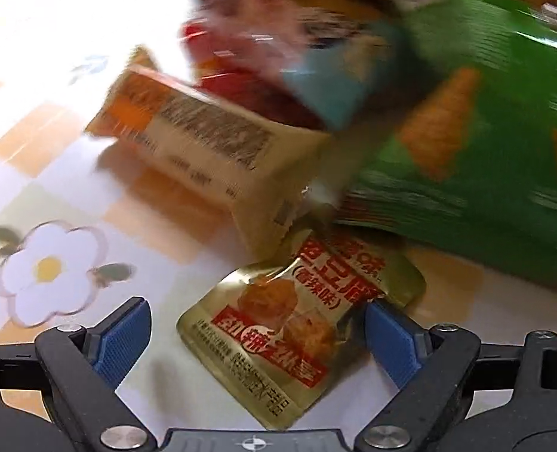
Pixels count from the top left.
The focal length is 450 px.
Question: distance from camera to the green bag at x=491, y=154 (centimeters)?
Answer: 14.8 cm

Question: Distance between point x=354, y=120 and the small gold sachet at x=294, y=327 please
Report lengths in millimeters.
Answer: 119 mm

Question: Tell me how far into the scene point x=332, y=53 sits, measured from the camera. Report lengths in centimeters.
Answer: 17.1 cm

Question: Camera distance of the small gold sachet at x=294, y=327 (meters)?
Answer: 0.158 m

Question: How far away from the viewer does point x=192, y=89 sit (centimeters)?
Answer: 18.8 cm

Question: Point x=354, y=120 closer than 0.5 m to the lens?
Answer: yes

